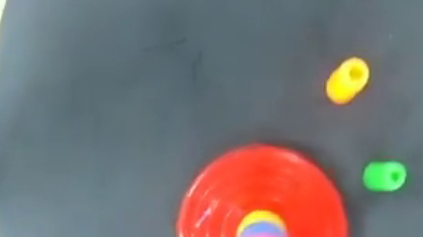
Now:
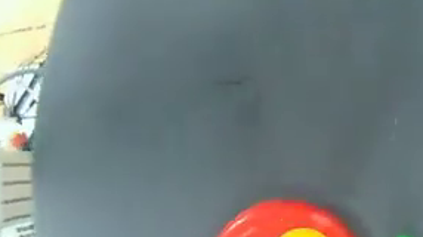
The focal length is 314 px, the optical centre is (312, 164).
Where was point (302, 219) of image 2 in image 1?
[265, 161]
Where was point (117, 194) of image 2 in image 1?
[76, 188]
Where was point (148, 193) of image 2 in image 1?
[106, 177]
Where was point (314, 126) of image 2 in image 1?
[259, 70]
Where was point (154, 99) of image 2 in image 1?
[100, 82]
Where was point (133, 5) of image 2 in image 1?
[71, 3]
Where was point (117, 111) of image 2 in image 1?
[66, 104]
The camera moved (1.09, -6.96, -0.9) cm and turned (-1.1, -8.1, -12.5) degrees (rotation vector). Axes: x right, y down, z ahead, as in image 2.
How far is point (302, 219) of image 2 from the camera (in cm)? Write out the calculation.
In image 1: (265, 161)
Lens distortion: small
Corrected for the turn = (265, 161) rotated by (1.1, 8.1, 12.5) degrees = (312, 150)
Disparity in y = 150 − 219 = -69 px
Pixels from centre = 150 − 164 = -14 px
Depth = (focal length × move down − pixels from centre × move ahead) / disparity = (314 × (-6.96) − (-14) × (-0.9)) / (-69) = (-2185.44 − 12.6) / (-69) = -2198.04 / (-69) = 31.9 cm
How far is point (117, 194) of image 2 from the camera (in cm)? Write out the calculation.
In image 1: (76, 188)
Lens distortion: too large to triangulate
Estimated depth ≈ 32.9 cm
